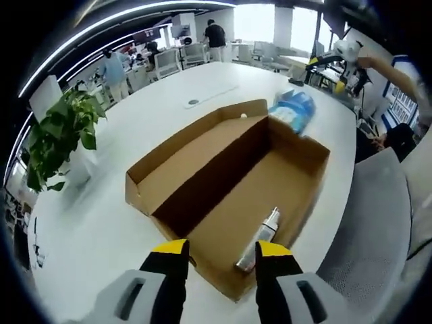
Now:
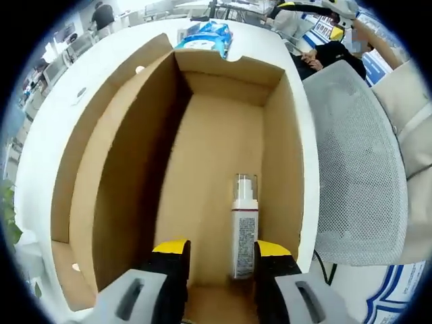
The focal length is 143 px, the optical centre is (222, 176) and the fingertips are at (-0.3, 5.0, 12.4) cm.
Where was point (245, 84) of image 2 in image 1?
[304, 155]
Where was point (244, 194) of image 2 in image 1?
[272, 218]
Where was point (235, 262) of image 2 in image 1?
[245, 254]
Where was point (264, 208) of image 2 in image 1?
[280, 235]
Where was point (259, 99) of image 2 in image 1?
[310, 169]
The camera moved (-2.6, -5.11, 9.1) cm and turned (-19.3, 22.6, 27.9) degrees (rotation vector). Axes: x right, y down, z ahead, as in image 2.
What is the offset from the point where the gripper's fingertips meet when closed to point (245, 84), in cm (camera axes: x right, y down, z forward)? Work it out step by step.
Match in image 1: (304, 155)
Lens distortion: too large to triangulate
Depth ≈ 17.5 cm
Right of the camera ≈ 3.3 cm
Down from the camera ≈ -13.5 cm
Offset = (right, down, depth) − fingertips = (3.3, -13.5, 17.5) − (-0.3, 5.0, 12.4) = (3.6, -18.5, 5.1) cm
Between the fingers? no
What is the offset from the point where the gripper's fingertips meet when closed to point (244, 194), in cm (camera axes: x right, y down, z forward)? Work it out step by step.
Match in image 1: (272, 218)
Lens distortion: small
Without the rotation = (272, 218) rotated by (19.3, -22.6, -27.9) degrees = (216, 156)
Shift in y = 156 − 194 = -38 px
Pixels from centre = 156 − 176 = -20 px
Depth = (focal length × move down − pixels from centre × move ahead) ÷ shift = (143 × (-5.11) − (-20) × 9.1) ÷ (-38) = (-730.73 − (-182)) ÷ (-38) = -548.73 ÷ (-38) = 14.4 cm
Right of the camera = (x − centre x) × depth ÷ focal length = (244 − 222) × 14.4 ÷ 143 = 2.2 cm
Down from the camera = (y − centre y) × depth ÷ focal length = (194 − 176) × 14.4 ÷ 143 = 1.8 cm
Offset = (right, down, depth) − fingertips = (2.2, 1.8, 14.4) − (-0.3, 5.0, 12.4) = (2.5, -3.2, 2.0) cm
Between the fingers? no
